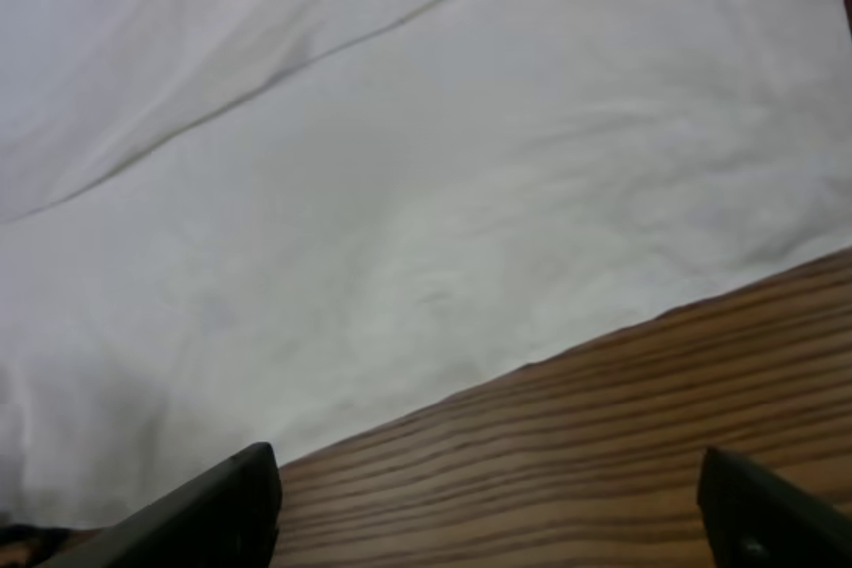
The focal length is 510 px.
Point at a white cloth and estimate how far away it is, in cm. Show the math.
Position in the image: (541, 168)
Endpoints: (346, 49), (475, 384)
Size in pixels = √((475 - 346)² + (384 - 49)²) = 359 px
True size ≈ 15.1 cm
Distance = focal length · true size / size in pixels = 510 · 15.1 / 359 = 21.5 cm
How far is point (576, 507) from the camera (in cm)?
24.7
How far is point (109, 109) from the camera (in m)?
0.233
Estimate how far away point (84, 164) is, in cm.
24.6
